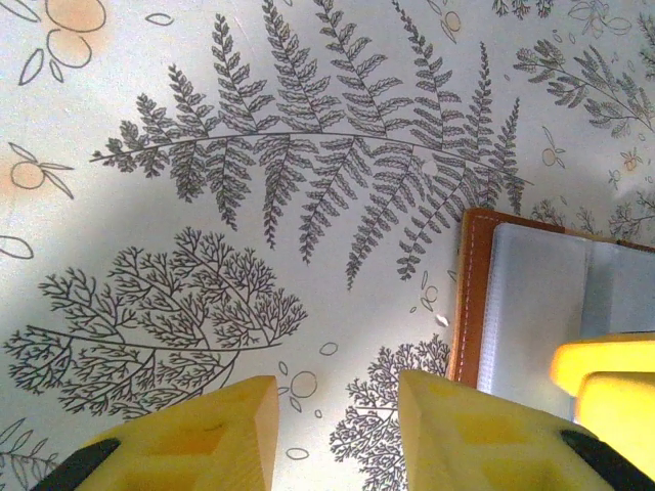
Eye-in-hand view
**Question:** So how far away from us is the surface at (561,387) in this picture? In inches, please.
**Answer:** about 6.3 inches

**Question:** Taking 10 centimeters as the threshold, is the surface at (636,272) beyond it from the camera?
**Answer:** yes

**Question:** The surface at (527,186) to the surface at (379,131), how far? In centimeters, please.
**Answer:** about 7.7 centimeters

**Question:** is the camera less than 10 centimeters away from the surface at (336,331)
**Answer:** no

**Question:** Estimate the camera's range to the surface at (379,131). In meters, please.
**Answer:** about 0.139 meters

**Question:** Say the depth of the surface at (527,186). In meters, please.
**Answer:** about 0.172 meters

